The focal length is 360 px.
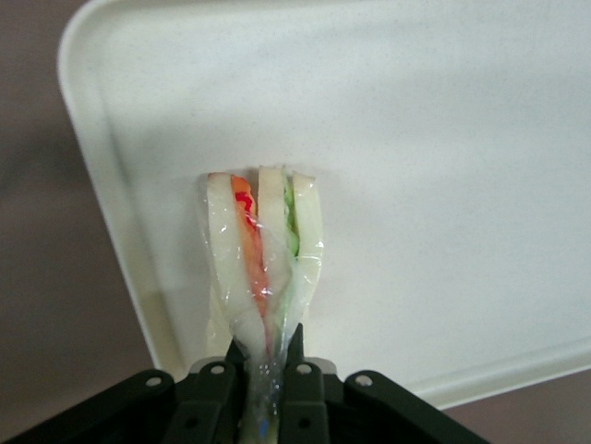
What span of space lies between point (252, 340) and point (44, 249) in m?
0.123

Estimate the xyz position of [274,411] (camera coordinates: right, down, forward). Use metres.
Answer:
(-0.008, 0.060, 0.117)

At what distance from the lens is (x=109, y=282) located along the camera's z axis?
7.43 inches

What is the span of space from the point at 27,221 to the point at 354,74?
173 millimetres

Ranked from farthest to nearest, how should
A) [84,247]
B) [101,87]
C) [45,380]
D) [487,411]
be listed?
[487,411]
[45,380]
[84,247]
[101,87]

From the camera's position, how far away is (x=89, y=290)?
0.188 meters

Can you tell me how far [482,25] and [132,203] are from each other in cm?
19.5

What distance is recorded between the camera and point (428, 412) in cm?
9.5

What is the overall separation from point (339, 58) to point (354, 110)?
2.5 centimetres

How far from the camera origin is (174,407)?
0.349ft

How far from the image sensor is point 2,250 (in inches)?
6.79

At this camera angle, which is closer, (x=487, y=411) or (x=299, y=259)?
(x=299, y=259)

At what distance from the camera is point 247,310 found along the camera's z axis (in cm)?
13.5

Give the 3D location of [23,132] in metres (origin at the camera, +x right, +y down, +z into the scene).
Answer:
(-0.121, -0.042, 0.158)

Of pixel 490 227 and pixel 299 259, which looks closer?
pixel 299 259

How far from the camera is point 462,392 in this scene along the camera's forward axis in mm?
266

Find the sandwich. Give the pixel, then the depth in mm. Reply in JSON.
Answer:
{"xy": [263, 245], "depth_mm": 152}

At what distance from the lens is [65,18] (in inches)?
5.78
